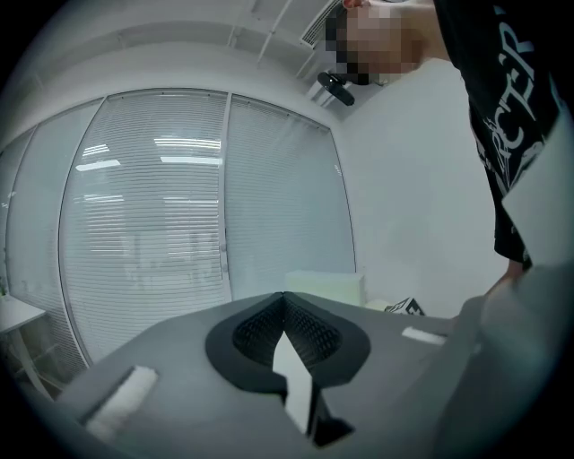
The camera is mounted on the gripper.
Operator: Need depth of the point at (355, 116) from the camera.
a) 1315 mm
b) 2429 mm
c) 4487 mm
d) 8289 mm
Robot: a)
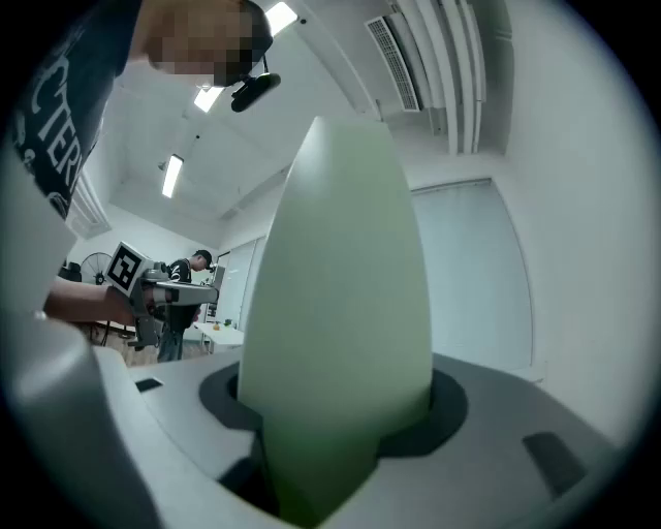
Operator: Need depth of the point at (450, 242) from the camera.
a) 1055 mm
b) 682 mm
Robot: a)
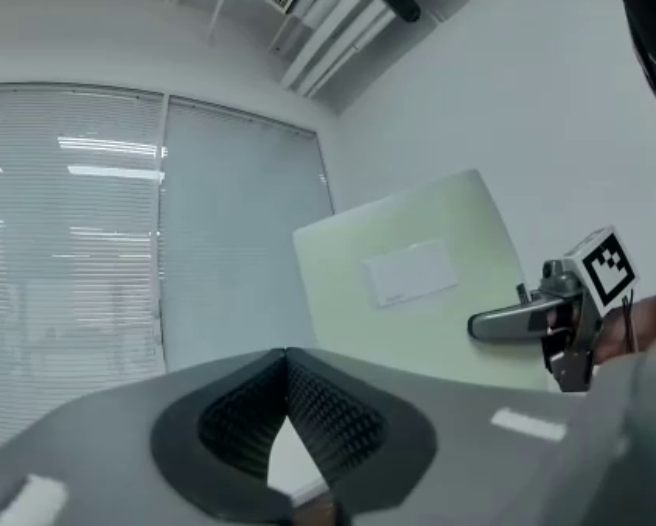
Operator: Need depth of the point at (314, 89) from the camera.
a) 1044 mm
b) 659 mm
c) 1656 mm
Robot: c)
